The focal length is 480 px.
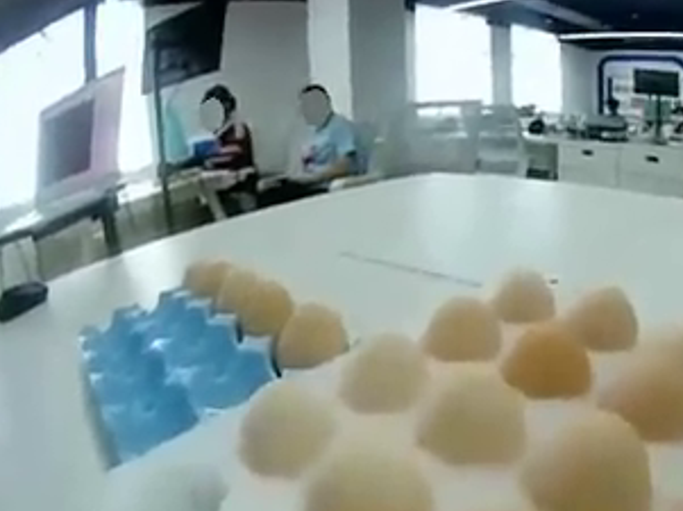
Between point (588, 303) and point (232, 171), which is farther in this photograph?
point (232, 171)

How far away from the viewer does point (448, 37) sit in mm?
5535

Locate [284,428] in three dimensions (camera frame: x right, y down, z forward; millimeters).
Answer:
(-24, 65, 178)

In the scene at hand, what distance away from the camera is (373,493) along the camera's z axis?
13.2 cm

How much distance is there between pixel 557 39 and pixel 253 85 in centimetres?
422.8

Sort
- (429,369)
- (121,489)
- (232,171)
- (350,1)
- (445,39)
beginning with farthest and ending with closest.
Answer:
(445,39), (350,1), (232,171), (429,369), (121,489)

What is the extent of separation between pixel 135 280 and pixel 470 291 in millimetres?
451

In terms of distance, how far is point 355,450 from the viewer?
15.1 cm

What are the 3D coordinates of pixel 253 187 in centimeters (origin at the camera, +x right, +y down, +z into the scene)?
(-49.5, -37.3, 258.6)

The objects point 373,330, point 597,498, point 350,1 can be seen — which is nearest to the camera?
point 597,498

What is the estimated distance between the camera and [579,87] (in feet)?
18.574

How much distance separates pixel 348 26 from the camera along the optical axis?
164.54 inches

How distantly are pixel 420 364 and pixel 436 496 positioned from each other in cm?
7.7

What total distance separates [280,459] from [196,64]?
2.116m

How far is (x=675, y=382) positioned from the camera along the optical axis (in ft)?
0.472

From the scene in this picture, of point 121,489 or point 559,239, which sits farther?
point 559,239

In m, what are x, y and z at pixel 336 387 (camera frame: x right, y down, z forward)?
(-0.003, 0.058, 0.210)

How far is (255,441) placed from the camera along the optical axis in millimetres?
177

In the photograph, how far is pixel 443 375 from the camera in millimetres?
200

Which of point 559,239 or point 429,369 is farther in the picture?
point 559,239

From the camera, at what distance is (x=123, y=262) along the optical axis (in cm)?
74.5

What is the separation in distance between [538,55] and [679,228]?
6.429 metres

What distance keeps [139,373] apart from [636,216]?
66.4 cm
